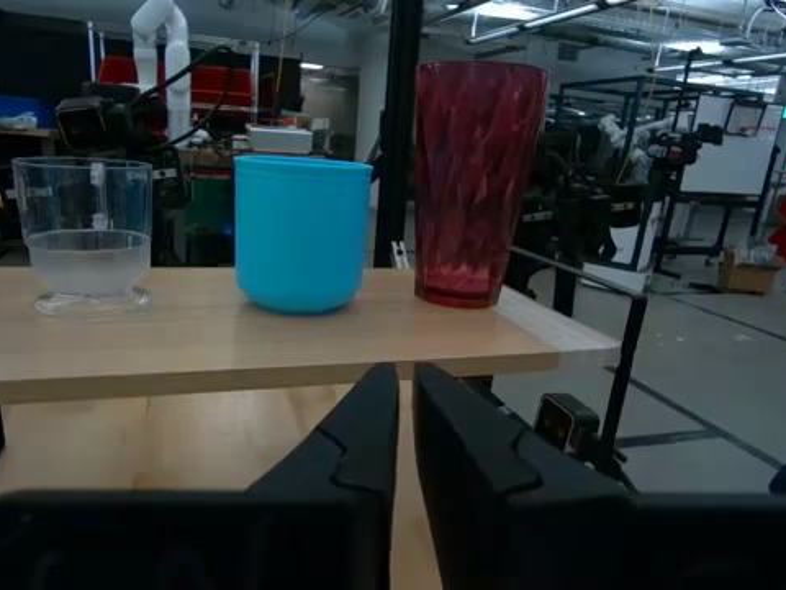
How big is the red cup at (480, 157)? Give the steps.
Real size ≈ 15.6 cm
Edge pixels: (476, 307), (483, 63)
Size in the image = √((483 − 476)² + (307 − 63)²) = 244 px
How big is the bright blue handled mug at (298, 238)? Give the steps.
Real size ≈ 8.9 cm
Edge pixels: (294, 312), (303, 158)
Size in the image = √((303 − 294)² + (312 − 158)²) = 154 px
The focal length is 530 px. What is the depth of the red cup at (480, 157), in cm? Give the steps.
Depth = focal length × real size / size in the image = 530 × 15.6 / 244 = 33.9 cm
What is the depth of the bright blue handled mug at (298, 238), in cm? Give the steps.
Depth = focal length × real size / size in the image = 530 × 8.9 / 154 = 30.6 cm
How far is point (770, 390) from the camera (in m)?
2.72
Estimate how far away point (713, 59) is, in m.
4.52
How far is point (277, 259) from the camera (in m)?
0.31
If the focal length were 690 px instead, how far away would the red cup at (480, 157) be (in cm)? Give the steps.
Depth = focal length × real size / size in the image = 690 × 15.6 / 244 = 44.1 cm
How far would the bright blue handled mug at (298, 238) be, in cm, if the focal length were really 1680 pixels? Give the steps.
Depth = focal length × real size / size in the image = 1680 × 8.9 / 154 = 97.1 cm
